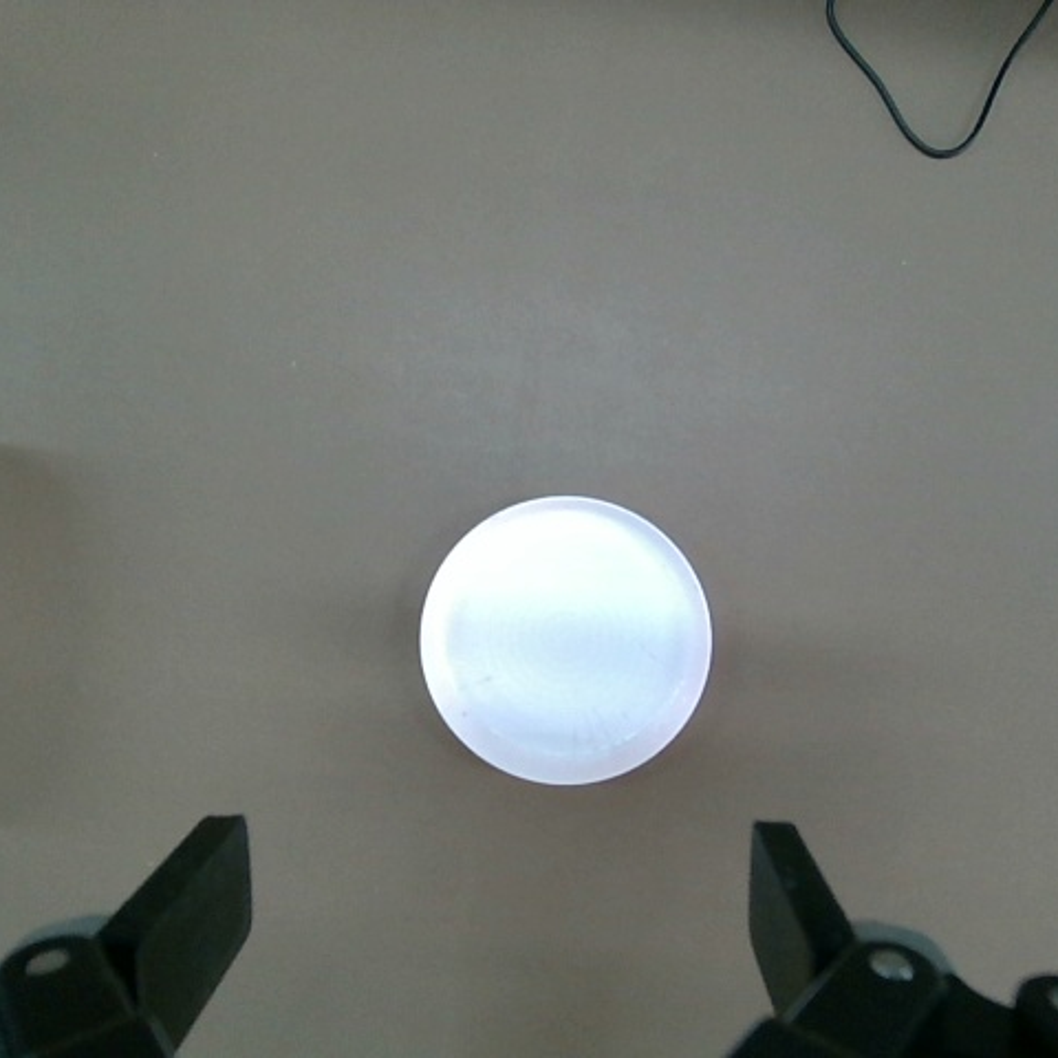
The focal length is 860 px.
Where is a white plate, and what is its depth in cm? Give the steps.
Position in the image: (567, 622)
Endpoints: (463, 538), (666, 741)
Size in the image = sqrt((666 - 463)**2 + (741 - 538)**2) = 287 px
Real size ~ 18.3 cm
Depth = focal length * real size / size in the image = 860 * 18.3 / 287 = 54.8 cm
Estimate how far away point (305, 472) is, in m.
0.56
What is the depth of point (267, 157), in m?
0.55
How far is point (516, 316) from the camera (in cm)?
54.7
